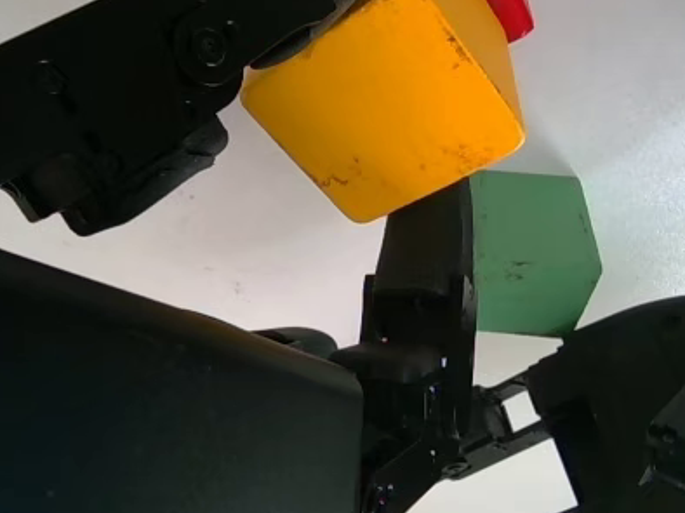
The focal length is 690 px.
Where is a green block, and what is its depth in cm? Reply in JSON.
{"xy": [538, 261], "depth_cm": 26.1}
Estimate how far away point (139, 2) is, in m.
0.086
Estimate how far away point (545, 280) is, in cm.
26.8
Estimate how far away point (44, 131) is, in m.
0.079
